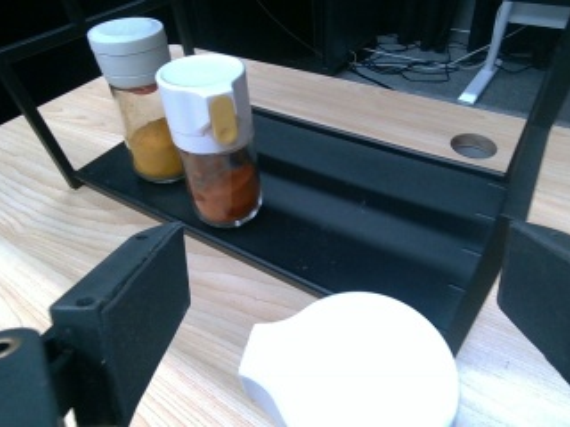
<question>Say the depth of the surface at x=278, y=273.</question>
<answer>0.294 meters</answer>
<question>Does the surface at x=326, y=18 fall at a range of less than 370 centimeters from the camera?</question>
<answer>yes</answer>
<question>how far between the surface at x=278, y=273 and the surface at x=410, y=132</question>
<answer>0.257 meters</answer>
